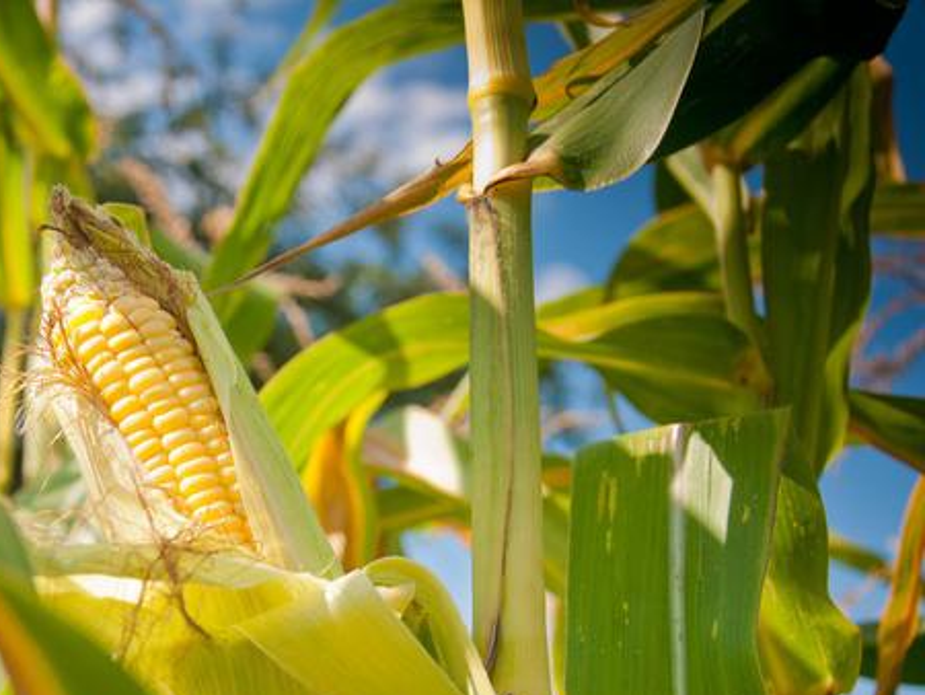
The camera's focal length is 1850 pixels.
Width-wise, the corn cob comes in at 3.9 cm.
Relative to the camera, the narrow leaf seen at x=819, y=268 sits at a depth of 85.2 cm.
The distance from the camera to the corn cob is 67.7 cm.
